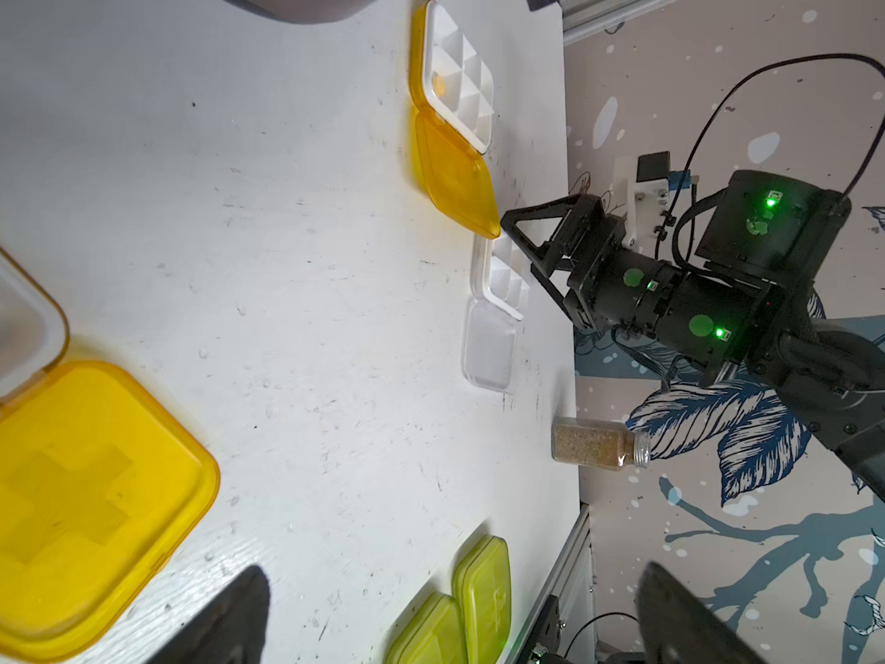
### I need to know whether the white tray near [454, 68] is less than 0.5m from the hand's fingertips. Write 1 for yes and 0 for no.
1

